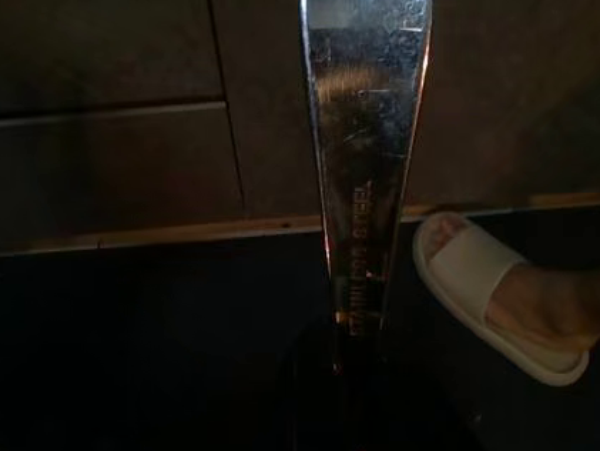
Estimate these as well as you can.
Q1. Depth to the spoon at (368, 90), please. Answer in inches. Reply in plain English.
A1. The spoon at (368, 90) sits 2.7 inches from the camera.

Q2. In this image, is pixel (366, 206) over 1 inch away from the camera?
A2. Yes

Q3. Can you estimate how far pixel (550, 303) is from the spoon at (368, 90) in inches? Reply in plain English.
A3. Taking depth into account, the spoon at (368, 90) and pixel (550, 303) are 24.1 inches apart.

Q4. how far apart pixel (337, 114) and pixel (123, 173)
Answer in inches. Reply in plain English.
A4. Straight-line distance, pixel (337, 114) to pixel (123, 173): 21.1 inches.

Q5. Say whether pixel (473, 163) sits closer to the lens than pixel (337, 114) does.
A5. No

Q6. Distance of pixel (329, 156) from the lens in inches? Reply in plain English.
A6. As far as I can tell, pixel (329, 156) is 2.8 inches from the camera.

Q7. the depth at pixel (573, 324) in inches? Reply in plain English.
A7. In camera coordinates, pixel (573, 324) has a depth of 23.4 inches.

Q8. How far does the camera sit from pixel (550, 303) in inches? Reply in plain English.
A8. The estimated depth of pixel (550, 303) from the camera is 24.1 inches.

